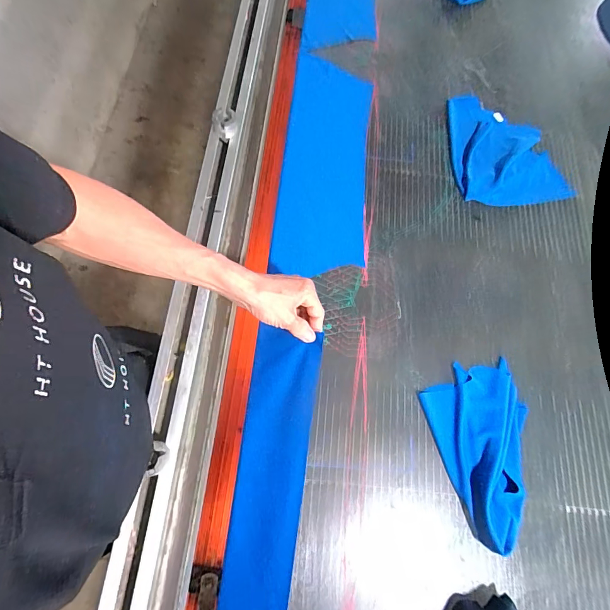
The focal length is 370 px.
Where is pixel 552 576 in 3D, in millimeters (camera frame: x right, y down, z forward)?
(301, 331, 445)

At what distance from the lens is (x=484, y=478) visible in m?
0.46

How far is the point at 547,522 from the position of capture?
463 mm

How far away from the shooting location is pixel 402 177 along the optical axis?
2.013 feet

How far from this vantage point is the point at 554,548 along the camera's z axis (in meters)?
0.46

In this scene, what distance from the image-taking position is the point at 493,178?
23.79 inches

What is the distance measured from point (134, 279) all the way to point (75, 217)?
104.1 centimetres

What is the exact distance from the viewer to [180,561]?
0.44 metres

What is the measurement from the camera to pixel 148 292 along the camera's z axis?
1.28 metres

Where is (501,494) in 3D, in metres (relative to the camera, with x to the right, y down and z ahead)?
(0.246, 0.238, 0.457)

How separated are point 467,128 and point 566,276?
30.1 cm

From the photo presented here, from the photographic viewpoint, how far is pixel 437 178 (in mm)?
620

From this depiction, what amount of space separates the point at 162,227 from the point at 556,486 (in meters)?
0.58

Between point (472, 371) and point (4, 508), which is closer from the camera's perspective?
point (4, 508)

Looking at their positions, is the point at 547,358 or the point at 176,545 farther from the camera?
the point at 547,358

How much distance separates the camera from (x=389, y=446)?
1.583 ft

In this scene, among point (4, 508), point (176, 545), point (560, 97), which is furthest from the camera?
point (560, 97)

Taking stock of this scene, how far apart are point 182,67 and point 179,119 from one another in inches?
10.33

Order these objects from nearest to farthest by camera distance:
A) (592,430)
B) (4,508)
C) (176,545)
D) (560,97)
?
(4,508)
(176,545)
(592,430)
(560,97)

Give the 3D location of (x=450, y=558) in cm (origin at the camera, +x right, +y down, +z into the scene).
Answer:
(18.0, 31.2, 45.0)

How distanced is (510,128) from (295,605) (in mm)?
800

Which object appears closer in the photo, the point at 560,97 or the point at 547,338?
the point at 547,338

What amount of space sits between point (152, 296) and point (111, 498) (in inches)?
41.18
